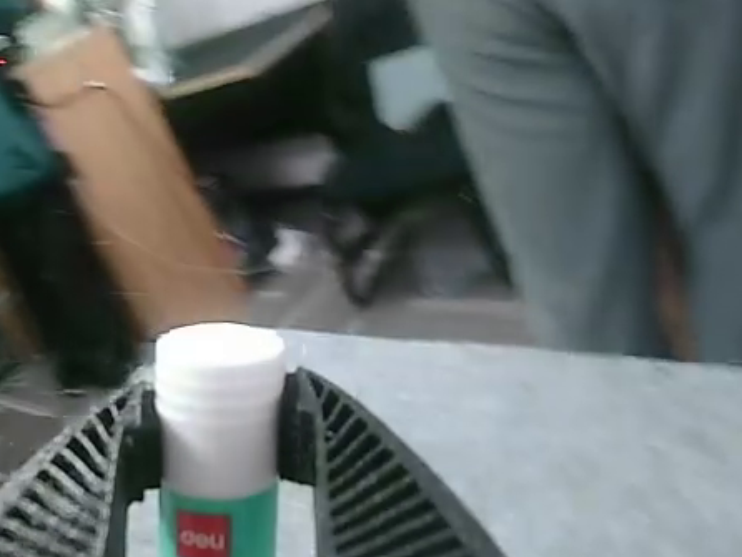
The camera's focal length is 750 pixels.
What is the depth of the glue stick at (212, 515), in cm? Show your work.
Actual span ~ 2.0 cm
Opposite edges: (160, 515), (277, 515)
Apparent span = 277 - 160 = 117 px
Distance = focal length * actual span / apparent span = 750 * 2.0 / 117 = 12.8 cm
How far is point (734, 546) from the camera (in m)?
0.377
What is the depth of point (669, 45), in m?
0.594
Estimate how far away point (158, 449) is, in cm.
12.8
